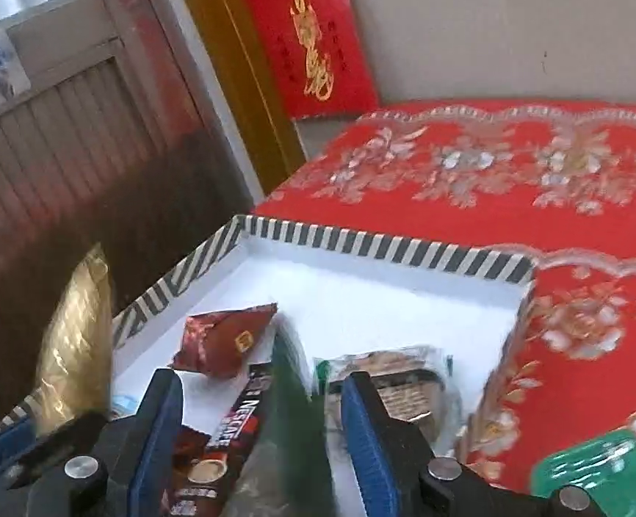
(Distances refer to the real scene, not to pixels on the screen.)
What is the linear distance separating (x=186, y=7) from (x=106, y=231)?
1.098 ft

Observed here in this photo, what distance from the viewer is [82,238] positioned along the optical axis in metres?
0.50

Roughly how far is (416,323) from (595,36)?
1.407ft

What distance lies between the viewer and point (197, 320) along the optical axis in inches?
9.77

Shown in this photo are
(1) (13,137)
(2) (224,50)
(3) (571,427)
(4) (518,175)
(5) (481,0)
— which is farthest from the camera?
(2) (224,50)

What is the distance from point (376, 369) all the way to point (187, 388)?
12.0 centimetres

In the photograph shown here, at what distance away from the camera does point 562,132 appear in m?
0.40

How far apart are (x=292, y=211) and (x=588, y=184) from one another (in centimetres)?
26.0

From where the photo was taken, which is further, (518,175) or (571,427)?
(518,175)

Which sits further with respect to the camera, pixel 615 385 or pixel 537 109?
pixel 537 109

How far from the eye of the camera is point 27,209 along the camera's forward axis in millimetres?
435

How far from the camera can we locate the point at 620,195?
0.29m

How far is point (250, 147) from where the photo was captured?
0.68 m

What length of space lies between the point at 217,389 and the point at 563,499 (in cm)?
21.1

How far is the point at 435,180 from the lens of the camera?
0.39m

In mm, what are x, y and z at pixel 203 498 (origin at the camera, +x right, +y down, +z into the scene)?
(-41, 90, 149)

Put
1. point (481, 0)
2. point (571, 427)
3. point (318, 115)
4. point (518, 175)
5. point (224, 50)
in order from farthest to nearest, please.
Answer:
point (318, 115)
point (224, 50)
point (481, 0)
point (518, 175)
point (571, 427)

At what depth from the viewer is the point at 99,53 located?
0.48 meters

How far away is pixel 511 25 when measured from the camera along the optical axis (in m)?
0.46

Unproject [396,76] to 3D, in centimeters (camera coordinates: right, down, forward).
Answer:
(11.2, -24.7, 57.6)

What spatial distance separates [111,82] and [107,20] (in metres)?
0.09

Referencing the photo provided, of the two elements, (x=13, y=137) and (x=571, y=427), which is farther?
(x=13, y=137)

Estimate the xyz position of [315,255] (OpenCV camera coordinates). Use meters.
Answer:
(-0.002, -0.002, 0.308)
